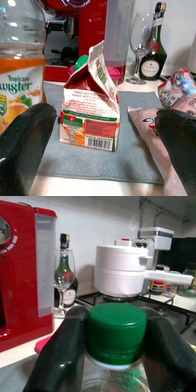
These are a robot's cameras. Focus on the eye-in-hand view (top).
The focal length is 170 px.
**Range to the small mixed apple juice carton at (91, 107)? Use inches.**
The distance from the camera to the small mixed apple juice carton at (91, 107) is 6.7 in.

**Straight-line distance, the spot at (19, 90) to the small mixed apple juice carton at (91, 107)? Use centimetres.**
The distance separating the spot at (19, 90) and the small mixed apple juice carton at (91, 107) is roughly 7.1 cm.

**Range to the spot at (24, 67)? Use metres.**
The camera is separated from the spot at (24, 67) by 0.143 m.

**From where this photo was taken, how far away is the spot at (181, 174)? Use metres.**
From the lens, the spot at (181, 174) is about 0.081 m away.

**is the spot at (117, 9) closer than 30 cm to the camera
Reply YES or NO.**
NO

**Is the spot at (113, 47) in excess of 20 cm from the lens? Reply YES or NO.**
YES

